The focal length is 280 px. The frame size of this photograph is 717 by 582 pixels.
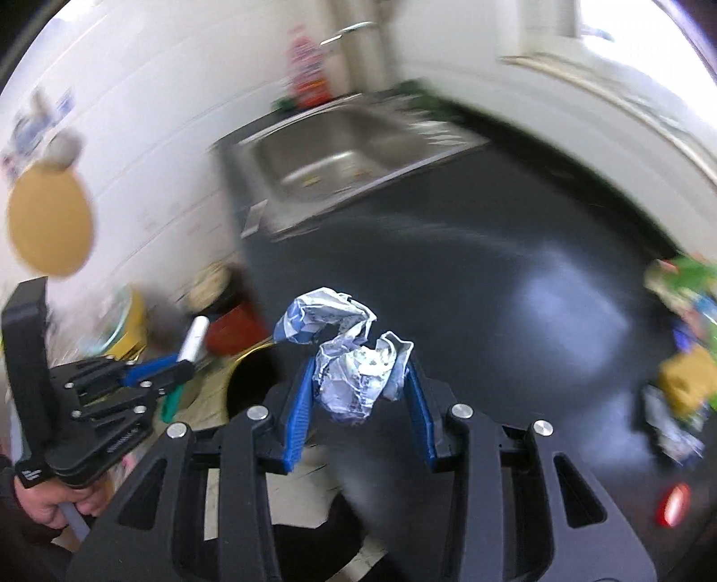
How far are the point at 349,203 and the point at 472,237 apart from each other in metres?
0.176

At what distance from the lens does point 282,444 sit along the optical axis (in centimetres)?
6.7

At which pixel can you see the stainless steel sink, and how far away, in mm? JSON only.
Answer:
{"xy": [350, 148], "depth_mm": 732}

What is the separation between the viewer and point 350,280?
303 millimetres

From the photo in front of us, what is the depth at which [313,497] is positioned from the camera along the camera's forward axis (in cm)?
77.5

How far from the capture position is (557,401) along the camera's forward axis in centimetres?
18.7

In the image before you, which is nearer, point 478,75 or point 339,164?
point 478,75

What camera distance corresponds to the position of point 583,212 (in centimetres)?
29.4

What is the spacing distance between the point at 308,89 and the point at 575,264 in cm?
81.7

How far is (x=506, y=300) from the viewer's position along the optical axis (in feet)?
0.829

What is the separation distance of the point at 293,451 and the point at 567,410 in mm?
242

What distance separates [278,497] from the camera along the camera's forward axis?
78.6 centimetres

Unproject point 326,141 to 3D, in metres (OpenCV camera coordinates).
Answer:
(-0.097, -0.445, 0.716)

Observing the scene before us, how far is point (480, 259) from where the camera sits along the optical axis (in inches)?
11.20

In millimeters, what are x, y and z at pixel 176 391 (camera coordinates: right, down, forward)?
(-151, 81, 180)

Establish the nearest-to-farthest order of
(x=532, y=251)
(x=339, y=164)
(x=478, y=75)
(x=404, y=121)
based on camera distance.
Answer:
(x=532, y=251), (x=478, y=75), (x=404, y=121), (x=339, y=164)

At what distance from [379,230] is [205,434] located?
0.303 metres

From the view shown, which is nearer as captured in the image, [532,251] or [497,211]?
[532,251]
